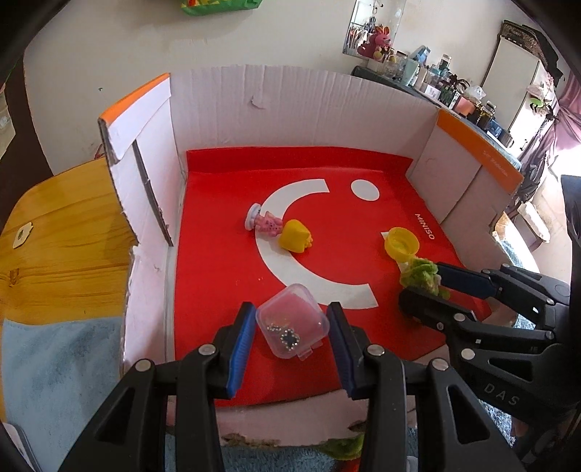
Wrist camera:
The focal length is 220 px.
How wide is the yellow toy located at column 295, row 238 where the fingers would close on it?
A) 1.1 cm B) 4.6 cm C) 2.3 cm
C) 2.3 cm
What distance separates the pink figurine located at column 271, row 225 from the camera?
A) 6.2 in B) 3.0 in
A) 6.2 in
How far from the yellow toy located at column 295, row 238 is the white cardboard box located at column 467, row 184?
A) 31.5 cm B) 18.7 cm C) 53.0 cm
B) 18.7 cm
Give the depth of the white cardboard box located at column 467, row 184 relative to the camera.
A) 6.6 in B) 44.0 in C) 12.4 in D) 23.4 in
A) 6.6 in
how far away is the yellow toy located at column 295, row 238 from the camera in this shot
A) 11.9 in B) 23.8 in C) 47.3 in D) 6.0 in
D) 6.0 in
